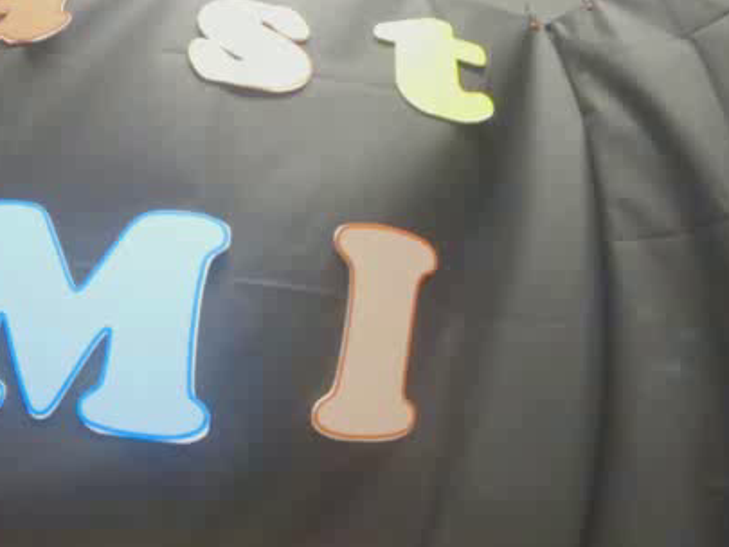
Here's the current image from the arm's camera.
Measured from the camera, point (x=137, y=475) is 21.5 inches away.
From where the picture was taken, point (x=339, y=277) is about 28.3 inches away.
Seen from the camera, of point (x=314, y=24) and point (x=42, y=38) the further one is point (x=314, y=24).
Of point (x=490, y=292) and point (x=90, y=276), the one with the larger depth is point (x=490, y=292).
The straight-line distance between point (x=137, y=475) and point (x=42, y=38) is 29.2 inches.
In this image, the depth of point (x=526, y=247) is roughly 33.8 inches.
The estimated distance from point (x=339, y=277) to point (x=90, y=276) is 11.8 inches.
